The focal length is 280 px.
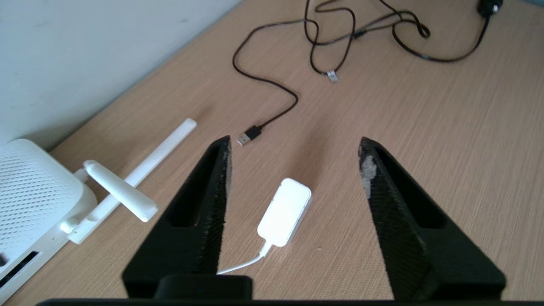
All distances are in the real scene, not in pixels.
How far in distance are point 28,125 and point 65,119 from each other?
1.59 inches

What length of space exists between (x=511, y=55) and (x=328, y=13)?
31.3cm

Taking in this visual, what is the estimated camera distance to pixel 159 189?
0.333 metres

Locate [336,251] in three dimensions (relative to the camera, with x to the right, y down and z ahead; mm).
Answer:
(66, 97, 282)

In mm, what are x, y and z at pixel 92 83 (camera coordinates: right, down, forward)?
(-230, -93, 352)

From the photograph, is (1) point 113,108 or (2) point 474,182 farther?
(1) point 113,108

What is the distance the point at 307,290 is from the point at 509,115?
0.370 metres

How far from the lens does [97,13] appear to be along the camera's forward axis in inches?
12.33

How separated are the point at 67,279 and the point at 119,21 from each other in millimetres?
298

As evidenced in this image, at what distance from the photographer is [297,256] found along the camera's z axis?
279 mm

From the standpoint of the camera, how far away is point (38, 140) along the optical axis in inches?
13.02

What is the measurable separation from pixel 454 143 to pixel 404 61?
165mm

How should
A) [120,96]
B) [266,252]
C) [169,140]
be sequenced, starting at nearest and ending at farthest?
[266,252]
[169,140]
[120,96]

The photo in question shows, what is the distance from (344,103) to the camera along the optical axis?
0.401 meters

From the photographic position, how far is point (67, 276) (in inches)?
10.67

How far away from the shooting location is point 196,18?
457mm

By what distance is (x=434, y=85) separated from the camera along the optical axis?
416 millimetres

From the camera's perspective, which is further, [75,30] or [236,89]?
[236,89]

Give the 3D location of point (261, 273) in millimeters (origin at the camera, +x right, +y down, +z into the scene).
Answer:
(-11, 114, 270)

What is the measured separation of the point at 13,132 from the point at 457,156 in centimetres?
52.3

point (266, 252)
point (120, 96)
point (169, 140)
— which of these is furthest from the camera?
point (120, 96)

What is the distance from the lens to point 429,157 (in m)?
0.348
